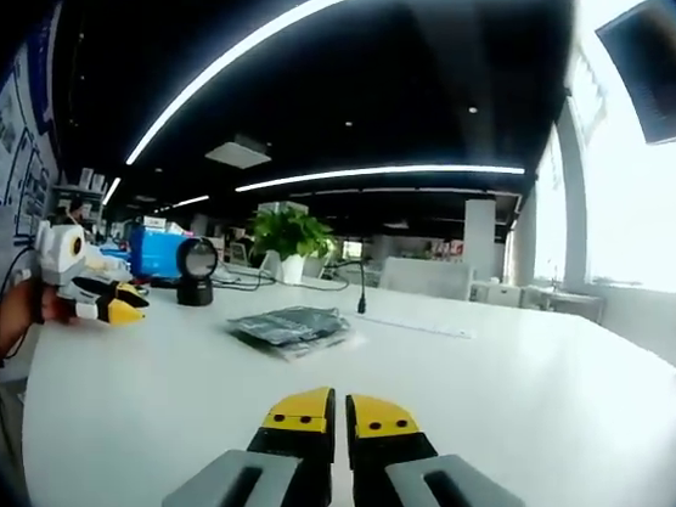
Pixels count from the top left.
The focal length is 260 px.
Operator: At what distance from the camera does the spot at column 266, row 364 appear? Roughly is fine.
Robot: 259 mm.
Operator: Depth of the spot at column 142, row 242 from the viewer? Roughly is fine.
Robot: 631 mm.
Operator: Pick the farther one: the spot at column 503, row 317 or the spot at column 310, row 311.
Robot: The spot at column 503, row 317.
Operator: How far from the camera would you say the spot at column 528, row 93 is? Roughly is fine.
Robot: 1722 mm.
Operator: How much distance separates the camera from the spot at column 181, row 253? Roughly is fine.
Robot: 450 mm.
